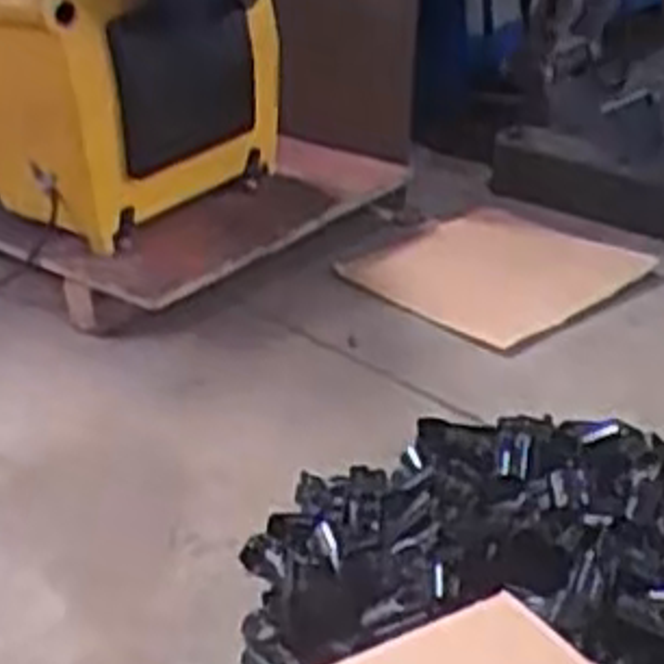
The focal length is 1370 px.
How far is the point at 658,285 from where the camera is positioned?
60.46 inches

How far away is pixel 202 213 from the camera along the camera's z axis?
5.284 ft

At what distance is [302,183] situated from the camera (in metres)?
1.661

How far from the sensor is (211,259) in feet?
5.168

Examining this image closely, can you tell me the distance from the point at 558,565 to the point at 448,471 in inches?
6.95

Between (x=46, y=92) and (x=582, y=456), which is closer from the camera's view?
(x=582, y=456)

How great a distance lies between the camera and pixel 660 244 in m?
1.625

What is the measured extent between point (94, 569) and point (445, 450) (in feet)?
1.079

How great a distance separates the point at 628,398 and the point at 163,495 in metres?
0.451

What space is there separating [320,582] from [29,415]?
428mm

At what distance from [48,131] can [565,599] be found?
2.635 feet

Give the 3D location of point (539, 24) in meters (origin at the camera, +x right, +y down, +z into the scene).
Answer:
(0.263, -0.389, 1.739)

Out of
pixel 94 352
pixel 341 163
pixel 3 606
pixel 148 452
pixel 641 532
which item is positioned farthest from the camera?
pixel 341 163

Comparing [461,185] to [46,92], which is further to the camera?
[461,185]

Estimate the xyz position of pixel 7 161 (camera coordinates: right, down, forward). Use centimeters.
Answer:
(-35.9, -18.9, 155.3)

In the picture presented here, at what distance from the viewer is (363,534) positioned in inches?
44.10

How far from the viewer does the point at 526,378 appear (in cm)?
135.6

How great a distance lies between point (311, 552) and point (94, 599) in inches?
8.26

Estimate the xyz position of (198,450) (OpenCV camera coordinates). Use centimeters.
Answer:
(-13.0, 11.5, 134.6)

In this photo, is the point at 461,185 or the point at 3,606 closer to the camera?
the point at 3,606

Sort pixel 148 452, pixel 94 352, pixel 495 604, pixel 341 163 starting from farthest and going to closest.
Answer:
pixel 341 163, pixel 94 352, pixel 148 452, pixel 495 604

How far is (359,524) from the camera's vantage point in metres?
1.135

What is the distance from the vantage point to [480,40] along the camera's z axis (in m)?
1.916
